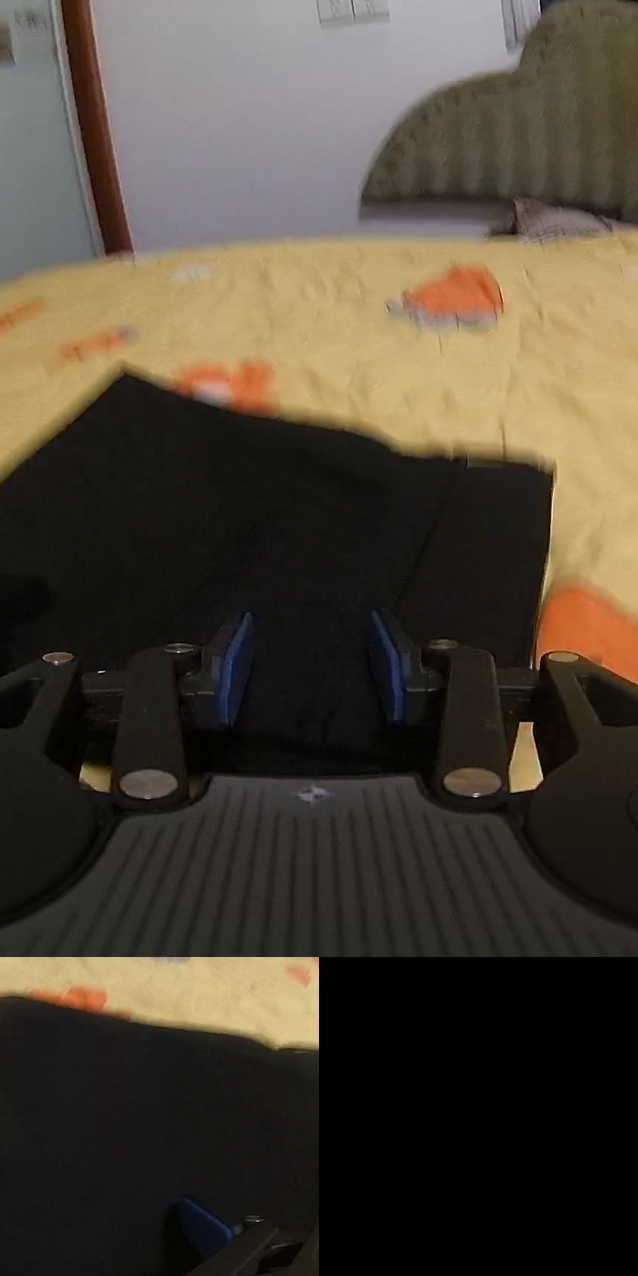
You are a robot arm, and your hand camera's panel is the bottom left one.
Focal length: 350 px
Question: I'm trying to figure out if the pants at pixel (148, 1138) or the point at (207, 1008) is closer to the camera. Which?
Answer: the pants at pixel (148, 1138)

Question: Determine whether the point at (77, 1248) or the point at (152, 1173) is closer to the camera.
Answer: The point at (77, 1248) is nearer.

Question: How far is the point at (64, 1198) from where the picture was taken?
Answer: Maybe 0.142 meters.

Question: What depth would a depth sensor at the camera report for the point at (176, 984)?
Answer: The camera is 0.352 meters from the point at (176, 984).

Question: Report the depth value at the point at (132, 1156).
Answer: Roughly 0.163 meters from the viewpoint.

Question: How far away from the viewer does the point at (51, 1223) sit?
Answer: Its depth is about 0.133 meters.

